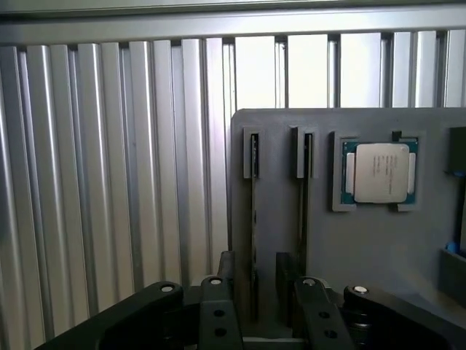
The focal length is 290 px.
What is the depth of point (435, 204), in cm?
21.5
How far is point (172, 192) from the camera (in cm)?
22.9
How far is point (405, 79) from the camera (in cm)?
21.6
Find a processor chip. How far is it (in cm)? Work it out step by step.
Pixel: (382, 163)
Edges: (381, 143), (381, 203)
Size in pixels = 203 - 143 = 60 px
True size ≈ 4.2 cm
Distance from the camera = focal length · true size / size in pixels = 290 · 4.2 / 60 = 20.3 cm
